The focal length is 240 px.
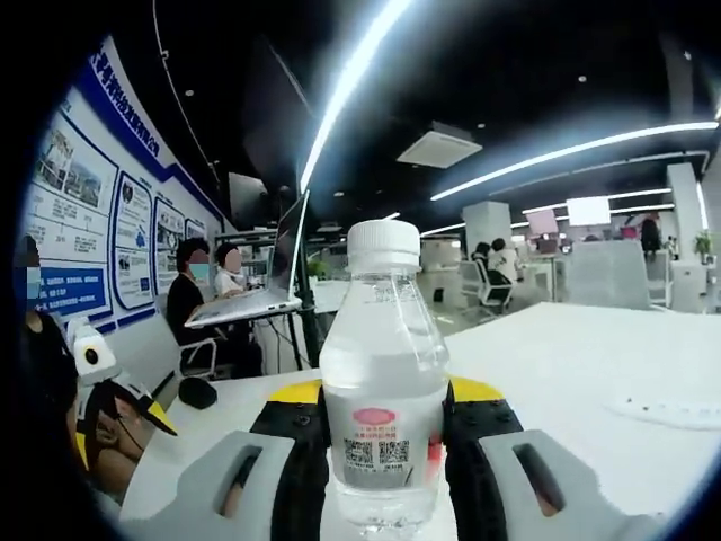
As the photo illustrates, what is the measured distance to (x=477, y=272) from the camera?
2.936 m

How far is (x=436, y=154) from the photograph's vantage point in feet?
10.134

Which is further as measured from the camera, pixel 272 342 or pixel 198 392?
pixel 272 342

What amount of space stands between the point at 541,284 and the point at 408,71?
3.073 metres

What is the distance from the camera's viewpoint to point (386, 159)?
3566 millimetres

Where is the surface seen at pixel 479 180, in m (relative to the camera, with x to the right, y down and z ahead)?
(1.834, -1.808, 4.160)

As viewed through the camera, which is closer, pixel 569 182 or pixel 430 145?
pixel 430 145

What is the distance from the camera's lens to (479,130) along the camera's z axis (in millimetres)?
2678

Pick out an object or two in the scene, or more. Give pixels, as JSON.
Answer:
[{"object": "open laptop", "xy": [264, 299]}, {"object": "clear water bottle", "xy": [383, 383]}]

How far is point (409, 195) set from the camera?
4937 millimetres

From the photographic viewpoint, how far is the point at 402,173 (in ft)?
13.322

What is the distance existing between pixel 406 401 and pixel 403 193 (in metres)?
5.099

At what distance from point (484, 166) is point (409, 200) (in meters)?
1.853

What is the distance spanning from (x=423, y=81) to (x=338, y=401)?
2670 mm

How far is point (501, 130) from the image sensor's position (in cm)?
260.5

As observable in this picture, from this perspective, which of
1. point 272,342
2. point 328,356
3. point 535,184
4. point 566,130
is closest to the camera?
point 328,356

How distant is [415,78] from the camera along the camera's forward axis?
1.772m

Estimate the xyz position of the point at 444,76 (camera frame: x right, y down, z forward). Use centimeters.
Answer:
(58.7, -195.9, 171.7)
